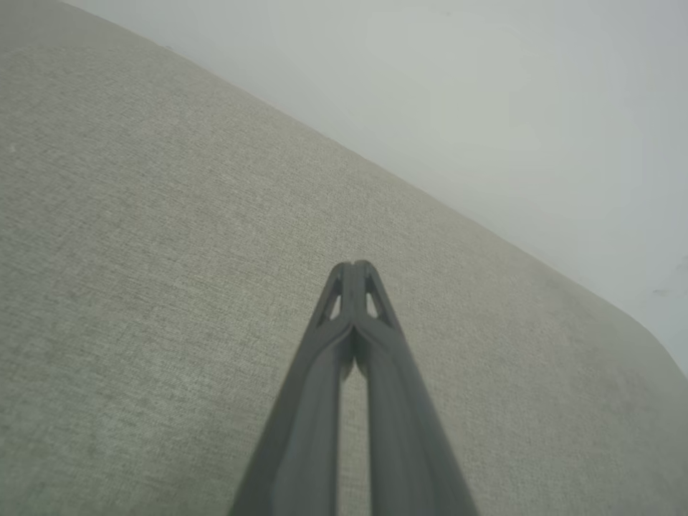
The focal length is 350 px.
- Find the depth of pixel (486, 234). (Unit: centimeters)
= 46.5
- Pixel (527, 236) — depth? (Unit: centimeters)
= 70.5
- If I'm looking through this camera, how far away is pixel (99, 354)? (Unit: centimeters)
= 16.7
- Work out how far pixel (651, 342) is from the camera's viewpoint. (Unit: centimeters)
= 52.2
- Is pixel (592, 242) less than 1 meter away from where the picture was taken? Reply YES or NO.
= YES
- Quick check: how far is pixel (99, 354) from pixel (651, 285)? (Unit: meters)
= 1.003
